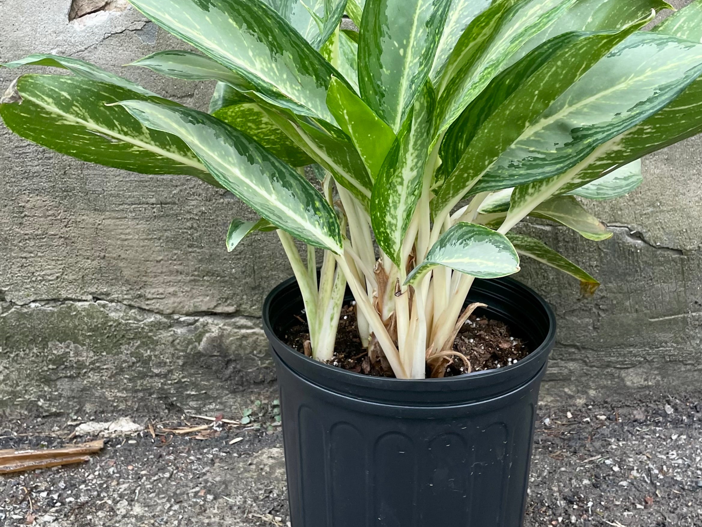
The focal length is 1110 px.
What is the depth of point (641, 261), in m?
1.314
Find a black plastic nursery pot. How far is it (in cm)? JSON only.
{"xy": [409, 469], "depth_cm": 95.2}
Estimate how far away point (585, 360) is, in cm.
134.5
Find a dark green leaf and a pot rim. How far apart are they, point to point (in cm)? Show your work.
Dark green leaf: pixel (602, 107), depth ~ 87.1 cm
Pot rim: pixel (428, 386), depth ~ 91.7 cm
Offset in the image plane ~ 26.5 cm
Depth offset = 91.7 - 87.1 = 4.6 cm
Straight-line distance = sqrt(offset in the image plane**2 + depth offset**2) = sqrt(26.5**2 + 4.6**2) = 26.9 cm
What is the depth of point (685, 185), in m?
1.291
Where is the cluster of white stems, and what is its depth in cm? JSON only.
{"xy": [385, 286], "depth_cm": 99.2}
